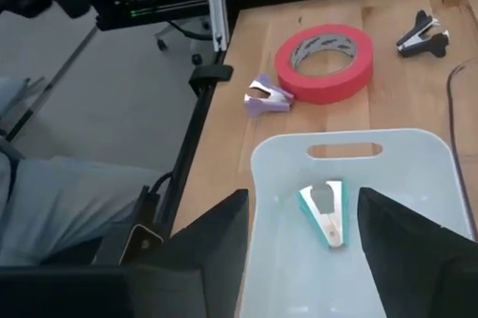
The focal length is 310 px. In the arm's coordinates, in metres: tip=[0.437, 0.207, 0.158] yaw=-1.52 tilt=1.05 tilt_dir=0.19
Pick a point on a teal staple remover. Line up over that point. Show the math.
Teal staple remover: pixel (325, 211)
Spot straight below the gripper: (339, 302)
Gap right in the image ≈ -0.003 m
Gap up in the image ≈ 0.066 m
Image right, in the arm's axes = (cos(yaw), sin(yaw)) = (cos(-1.52), sin(-1.52)) = (0.051, -0.999)
Image up, in the arm's axes = (-sin(yaw), cos(yaw)) = (0.999, 0.051)
Move = gap right · image right + gap up · image up = -0.003 · (0.051, -0.999) + 0.066 · (0.999, 0.051) = (0.066, 0.006) m
Target = tip + move = (0.437, 0.207) + (0.066, 0.006) = (0.503, 0.213) m
Length of the move = √(0.066² + 0.006²) = 0.066 m
Lined up already (within 0.02 m)? 0.066 ≥ 0.02, so no
